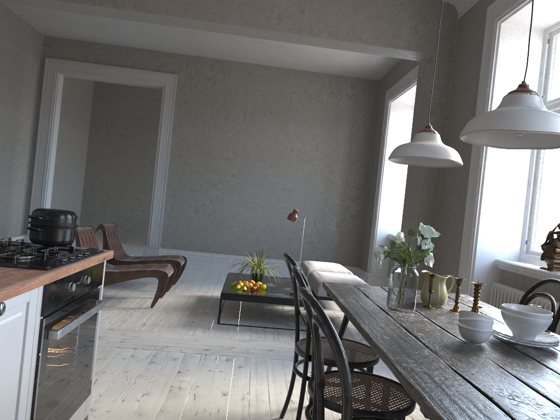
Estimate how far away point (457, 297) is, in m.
2.34
